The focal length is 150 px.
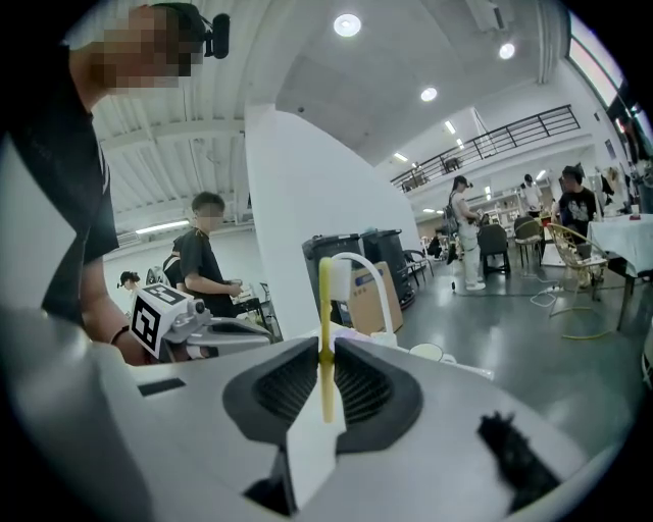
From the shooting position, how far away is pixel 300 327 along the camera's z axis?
949mm

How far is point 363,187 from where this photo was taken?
97.78 inches

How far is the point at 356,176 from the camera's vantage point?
244.5 centimetres

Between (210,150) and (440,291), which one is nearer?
(210,150)

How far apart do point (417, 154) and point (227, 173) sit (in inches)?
284.50

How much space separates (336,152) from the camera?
7.573 feet

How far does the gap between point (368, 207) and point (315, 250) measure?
153.3cm

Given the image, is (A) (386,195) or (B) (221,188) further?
(A) (386,195)

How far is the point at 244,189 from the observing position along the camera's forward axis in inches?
88.98

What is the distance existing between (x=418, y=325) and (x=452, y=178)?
5290 millimetres

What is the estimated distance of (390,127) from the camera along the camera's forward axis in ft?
14.732

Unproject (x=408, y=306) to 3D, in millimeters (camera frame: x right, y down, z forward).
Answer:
(1047, 600, 1834)

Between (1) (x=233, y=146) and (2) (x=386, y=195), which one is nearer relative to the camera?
(1) (x=233, y=146)

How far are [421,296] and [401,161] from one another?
22.714ft

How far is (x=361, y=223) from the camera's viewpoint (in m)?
2.134

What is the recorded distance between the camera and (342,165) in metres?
2.275

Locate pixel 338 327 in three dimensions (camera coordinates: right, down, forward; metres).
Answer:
(0.047, 0.325, 0.707)

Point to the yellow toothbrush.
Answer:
(325, 295)
